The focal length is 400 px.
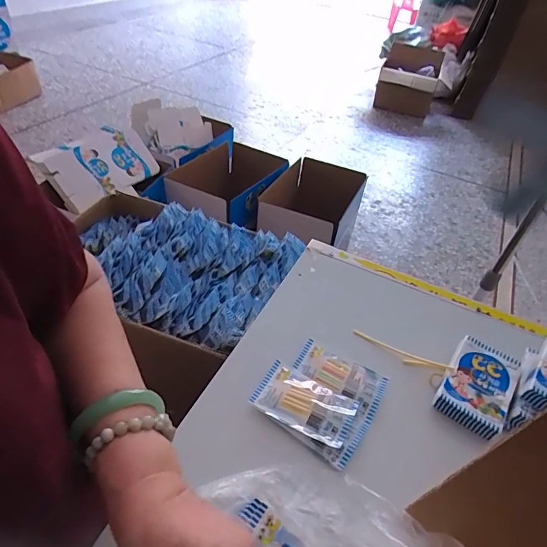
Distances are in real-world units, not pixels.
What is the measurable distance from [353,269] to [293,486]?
34.4 centimetres

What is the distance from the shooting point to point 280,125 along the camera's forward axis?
2599 millimetres

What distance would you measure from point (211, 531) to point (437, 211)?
2.02m

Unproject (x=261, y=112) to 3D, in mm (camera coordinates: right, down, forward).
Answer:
(-83, -1104, 2760)

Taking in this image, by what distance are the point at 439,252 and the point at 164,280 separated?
1.43 m

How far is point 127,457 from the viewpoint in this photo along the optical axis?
0.913 ft

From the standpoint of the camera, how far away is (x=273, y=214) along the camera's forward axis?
3.482ft

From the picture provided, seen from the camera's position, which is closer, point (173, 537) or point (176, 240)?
point (173, 537)

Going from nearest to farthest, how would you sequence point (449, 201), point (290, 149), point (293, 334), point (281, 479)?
1. point (281, 479)
2. point (293, 334)
3. point (449, 201)
4. point (290, 149)

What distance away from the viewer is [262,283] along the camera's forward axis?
68.5 centimetres

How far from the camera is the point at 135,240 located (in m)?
0.72

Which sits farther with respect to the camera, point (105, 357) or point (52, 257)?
point (105, 357)

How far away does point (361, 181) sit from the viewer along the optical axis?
1.25 m

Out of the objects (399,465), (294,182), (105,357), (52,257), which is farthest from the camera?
(294,182)

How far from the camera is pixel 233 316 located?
0.62m

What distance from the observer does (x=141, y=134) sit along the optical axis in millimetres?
1166

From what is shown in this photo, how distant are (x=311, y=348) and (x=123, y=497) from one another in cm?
27.5

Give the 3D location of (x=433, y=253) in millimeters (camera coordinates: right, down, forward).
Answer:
(705, -89, 1770)

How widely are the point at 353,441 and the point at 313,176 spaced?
1.01 metres

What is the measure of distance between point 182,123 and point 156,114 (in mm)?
97

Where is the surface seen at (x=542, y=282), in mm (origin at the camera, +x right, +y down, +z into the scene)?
(1127, 39, 1685)

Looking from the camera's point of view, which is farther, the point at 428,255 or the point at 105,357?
the point at 428,255

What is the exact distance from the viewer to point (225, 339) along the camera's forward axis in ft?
1.94
